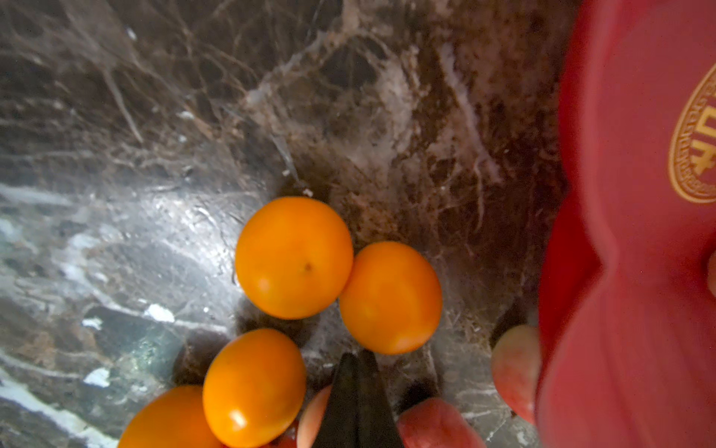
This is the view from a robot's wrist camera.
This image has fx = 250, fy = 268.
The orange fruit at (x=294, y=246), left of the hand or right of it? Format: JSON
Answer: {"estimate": "left"}
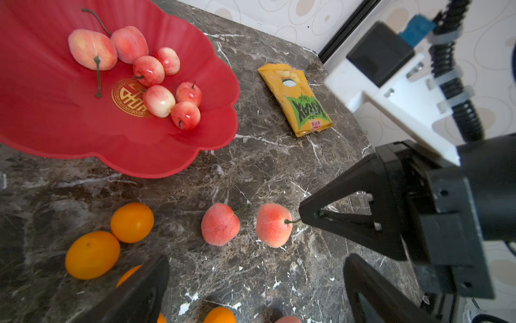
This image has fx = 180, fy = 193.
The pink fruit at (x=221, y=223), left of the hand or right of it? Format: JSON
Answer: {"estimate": "left"}
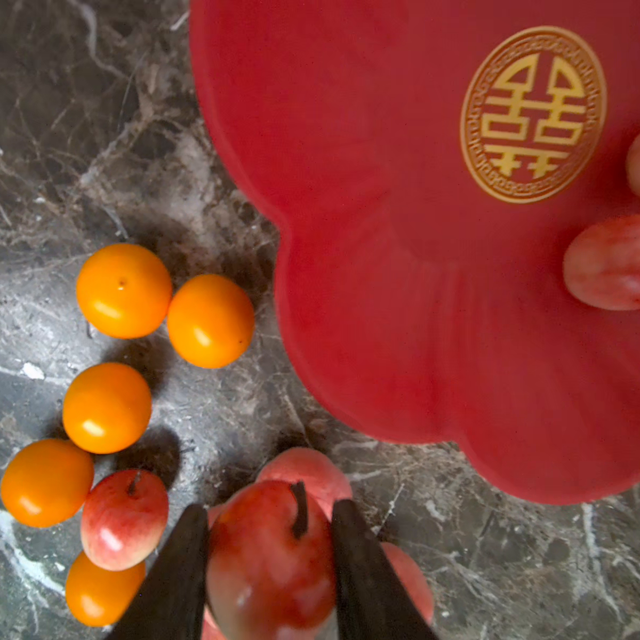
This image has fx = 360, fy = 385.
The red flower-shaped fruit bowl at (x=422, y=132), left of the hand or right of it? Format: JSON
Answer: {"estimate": "right"}
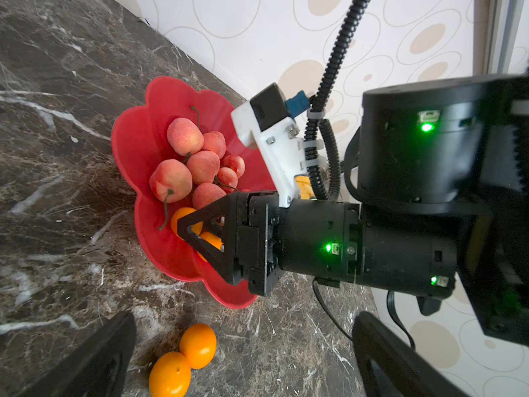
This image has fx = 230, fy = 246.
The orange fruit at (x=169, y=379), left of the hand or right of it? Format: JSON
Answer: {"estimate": "left"}
